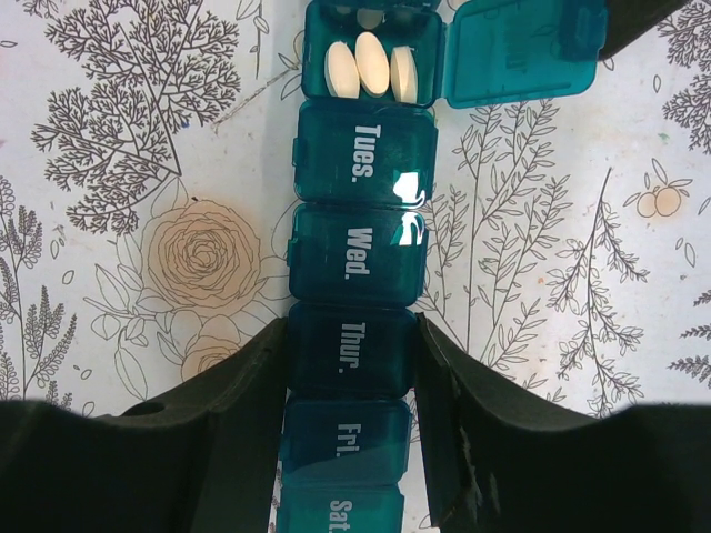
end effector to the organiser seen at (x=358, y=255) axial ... 0.6 centimeters
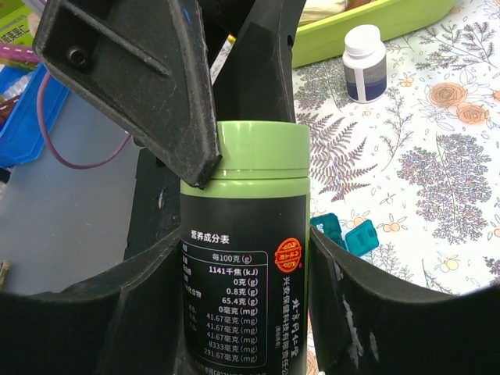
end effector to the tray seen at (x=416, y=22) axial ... 36.6 centimeters
